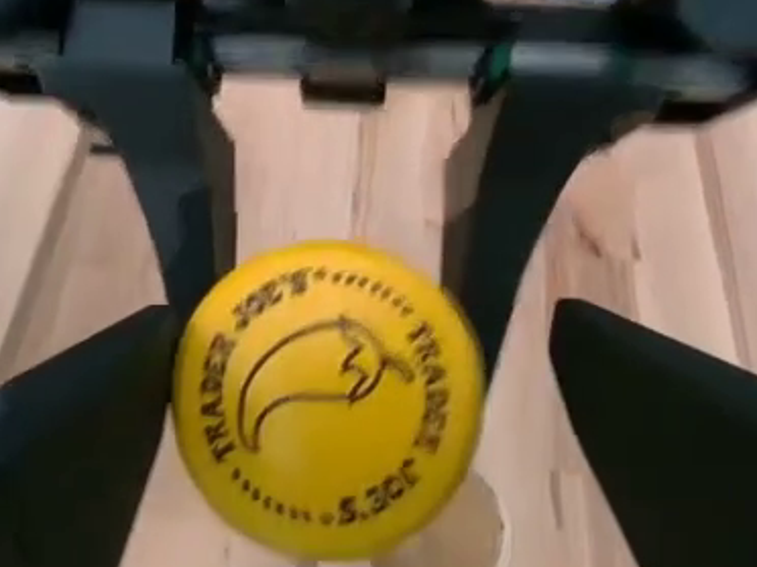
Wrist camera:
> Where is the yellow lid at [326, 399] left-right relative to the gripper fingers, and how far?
left: 0.3 in
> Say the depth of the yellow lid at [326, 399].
roughly 3.9 in
